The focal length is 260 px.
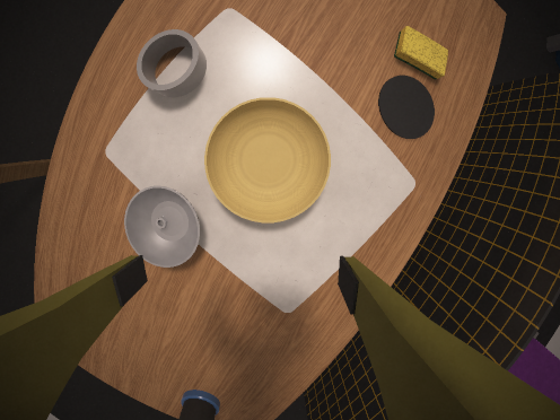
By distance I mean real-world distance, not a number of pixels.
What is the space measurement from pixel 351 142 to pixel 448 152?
0.602ft

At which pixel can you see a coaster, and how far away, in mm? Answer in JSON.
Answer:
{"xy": [407, 106], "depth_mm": 350}

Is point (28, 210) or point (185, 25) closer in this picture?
point (185, 25)

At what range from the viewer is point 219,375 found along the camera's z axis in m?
0.447

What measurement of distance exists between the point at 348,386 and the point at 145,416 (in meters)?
2.389

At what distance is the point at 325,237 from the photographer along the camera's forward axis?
39.1 cm

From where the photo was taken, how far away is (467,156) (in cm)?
63.4

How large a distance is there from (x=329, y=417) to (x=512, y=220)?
74.0 cm

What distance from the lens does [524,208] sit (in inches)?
15.05

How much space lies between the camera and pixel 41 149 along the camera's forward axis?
1.198 meters

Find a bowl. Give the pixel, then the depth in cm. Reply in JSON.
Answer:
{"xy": [268, 159], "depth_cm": 36.0}

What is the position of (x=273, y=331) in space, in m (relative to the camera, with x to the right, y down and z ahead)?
(-0.011, 0.215, 0.425)

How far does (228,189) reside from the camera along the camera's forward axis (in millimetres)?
350

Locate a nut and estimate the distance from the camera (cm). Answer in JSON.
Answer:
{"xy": [158, 222], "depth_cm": 36.7}

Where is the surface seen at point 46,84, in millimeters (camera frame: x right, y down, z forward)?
(-1588, -866, 1106)

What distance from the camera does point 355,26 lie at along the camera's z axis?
1.066 feet

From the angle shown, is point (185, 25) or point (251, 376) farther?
point (251, 376)

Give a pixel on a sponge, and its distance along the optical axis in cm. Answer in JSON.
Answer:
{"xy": [421, 53], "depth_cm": 30.9}

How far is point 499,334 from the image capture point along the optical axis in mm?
320

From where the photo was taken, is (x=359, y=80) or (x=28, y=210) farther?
(x=28, y=210)

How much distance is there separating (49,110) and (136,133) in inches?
64.45
